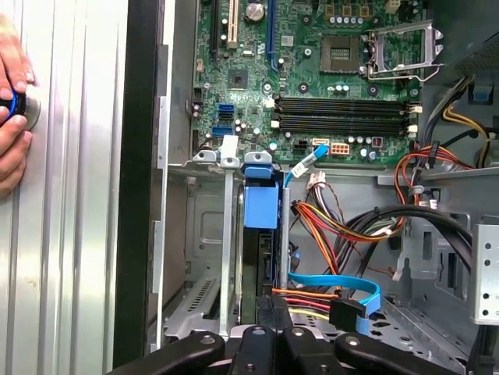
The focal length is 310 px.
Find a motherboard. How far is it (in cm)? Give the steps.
Pixel: (281, 82)
Edges: (195, 74), (420, 84)
Size in pixels = sqrt((420 - 195)^2 + (84 - 74)^2) = 225 px
Actual size: about 24.6 cm
Depth = focal length * actual size / size in pixels = 310 * 24.6 / 225 = 33.9 cm
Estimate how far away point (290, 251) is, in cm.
31.6
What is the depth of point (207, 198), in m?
0.35
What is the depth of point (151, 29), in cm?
18.4
